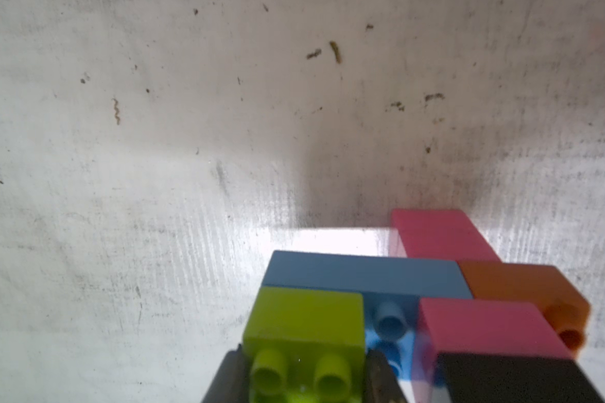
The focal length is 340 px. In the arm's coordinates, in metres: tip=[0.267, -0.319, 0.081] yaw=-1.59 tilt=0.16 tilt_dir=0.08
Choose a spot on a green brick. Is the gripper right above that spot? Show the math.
Green brick: at (305, 325)
Going straight down, the gripper lands at: (305, 369)
Gap right in the image: about 0.001 m
Gap up in the image: about 0.015 m
Image right, in the arm's axes = (cos(yaw), sin(yaw)) = (cos(-1.59), sin(-1.59)) = (-0.019, -1.000)
Image up, in the arm's axes = (-sin(yaw), cos(yaw)) = (1.000, -0.019)
Move = gap right * image right + gap up * image up = 0.001 * (-0.019, -1.000) + 0.015 * (1.000, -0.019) = (0.015, -0.001) m
Goal = tip + move = (0.267, -0.319) + (0.015, -0.001) = (0.282, -0.320) m
Distance to move = sqrt(0.015^2 + (-0.001)^2) = 0.015 m
Lined up (within 0.02 m)? 0.015 < 0.02, so yes
